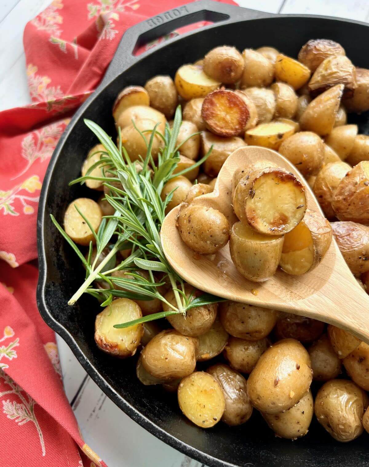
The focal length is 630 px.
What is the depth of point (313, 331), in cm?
34.9
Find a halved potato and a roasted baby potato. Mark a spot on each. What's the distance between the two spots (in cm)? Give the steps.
Halved potato: pixel (270, 201), depth ≈ 29.9 cm
Roasted baby potato: pixel (279, 377), depth ≈ 31.5 cm
Offset in the image plane ≈ 8.8 cm
Depth offset = 31.5 - 29.9 = 1.6 cm
Total distance = √(offset in the image plane² + depth offset²) = √(8.8² + 1.6²) = 8.9 cm
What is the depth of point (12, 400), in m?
0.364
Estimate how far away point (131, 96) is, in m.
0.391
